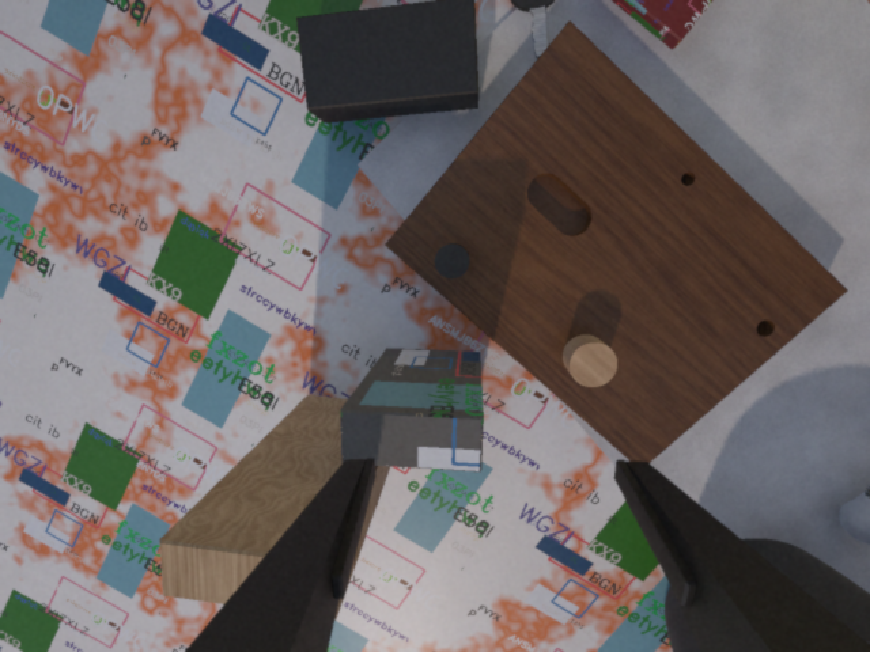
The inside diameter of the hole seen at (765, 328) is 8 mm.
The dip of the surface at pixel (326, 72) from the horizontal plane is 0 deg.
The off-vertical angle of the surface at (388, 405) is 1 deg.
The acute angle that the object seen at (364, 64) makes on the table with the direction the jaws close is 3 deg.
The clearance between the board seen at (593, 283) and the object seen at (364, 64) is 9 mm.
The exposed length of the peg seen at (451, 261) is 13 mm.
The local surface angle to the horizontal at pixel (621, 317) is 0 deg.
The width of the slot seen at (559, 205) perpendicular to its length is 17 mm.
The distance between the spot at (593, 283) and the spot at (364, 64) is 147 mm.
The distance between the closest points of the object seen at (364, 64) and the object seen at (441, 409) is 122 mm.
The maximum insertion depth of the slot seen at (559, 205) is 9 mm.
